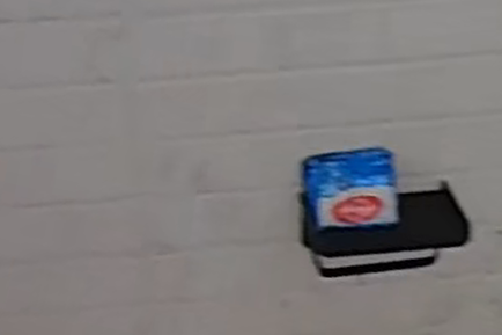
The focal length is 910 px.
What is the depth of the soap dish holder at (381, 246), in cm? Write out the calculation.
Edge pixels: (302, 244), (468, 218)
Real size: about 19.3 cm
Apparent size = sqrt((468 - 302)^2 + (244 - 218)^2) = 168 px
Depth = focal length * real size / apparent size = 910 * 19.3 / 168 = 104.5 cm
